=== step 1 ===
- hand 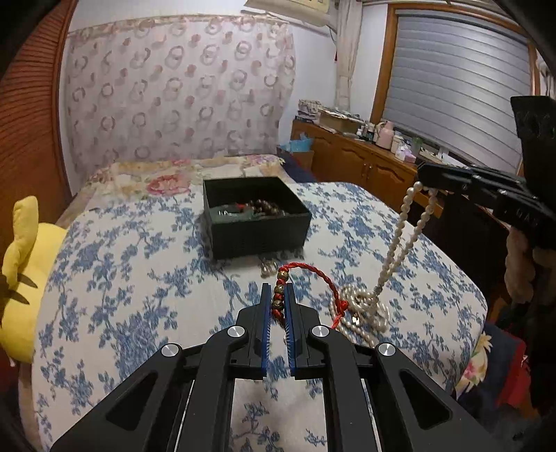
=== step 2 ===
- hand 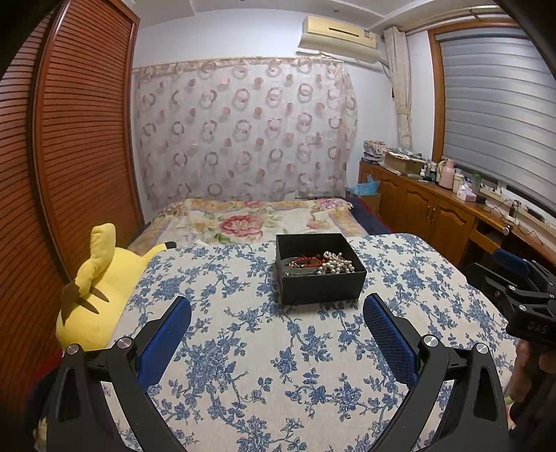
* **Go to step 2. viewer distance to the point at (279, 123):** 1.91 m
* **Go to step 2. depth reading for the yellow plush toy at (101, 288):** 0.42 m
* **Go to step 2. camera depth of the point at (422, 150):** 1.67 m
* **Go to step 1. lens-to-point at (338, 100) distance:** 1.84 m
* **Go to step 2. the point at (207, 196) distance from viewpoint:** 2.12 m
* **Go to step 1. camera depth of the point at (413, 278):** 0.28 m
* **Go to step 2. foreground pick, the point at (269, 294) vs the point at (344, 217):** the point at (269, 294)
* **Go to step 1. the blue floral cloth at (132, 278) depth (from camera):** 0.21 m
